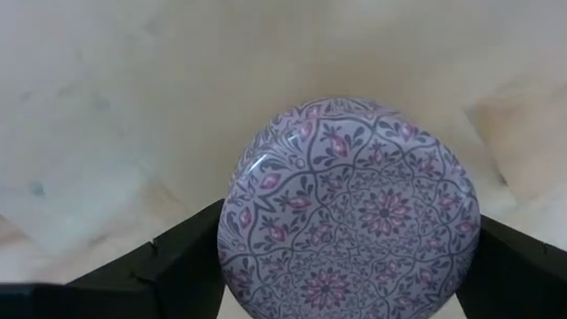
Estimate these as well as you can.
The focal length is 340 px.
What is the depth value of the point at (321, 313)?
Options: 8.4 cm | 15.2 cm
8.4 cm
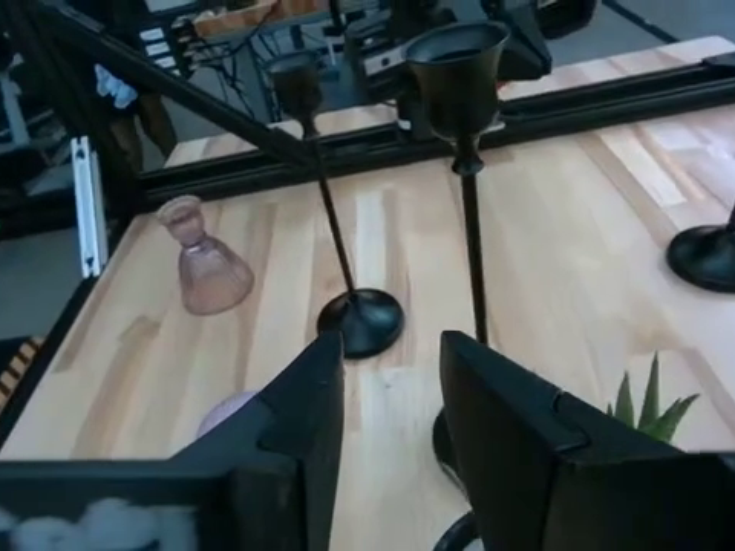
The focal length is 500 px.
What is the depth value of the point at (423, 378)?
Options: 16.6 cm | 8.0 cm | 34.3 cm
34.3 cm
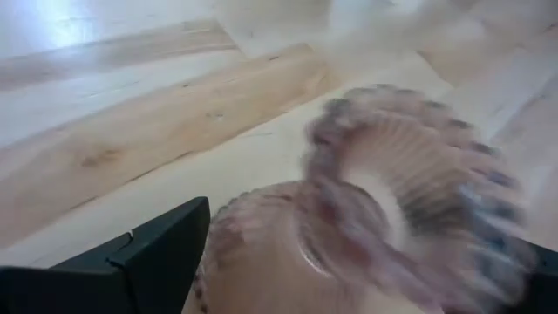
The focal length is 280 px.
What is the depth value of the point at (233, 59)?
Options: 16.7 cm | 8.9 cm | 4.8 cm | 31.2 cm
16.7 cm
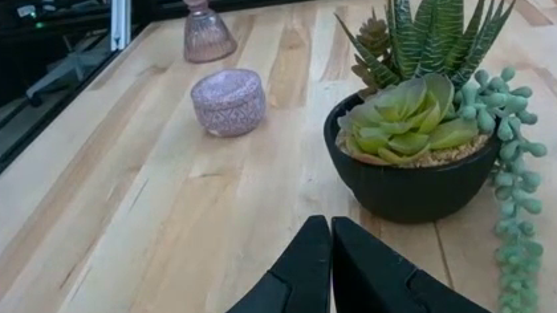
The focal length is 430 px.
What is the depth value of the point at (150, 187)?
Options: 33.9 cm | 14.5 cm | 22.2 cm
33.9 cm
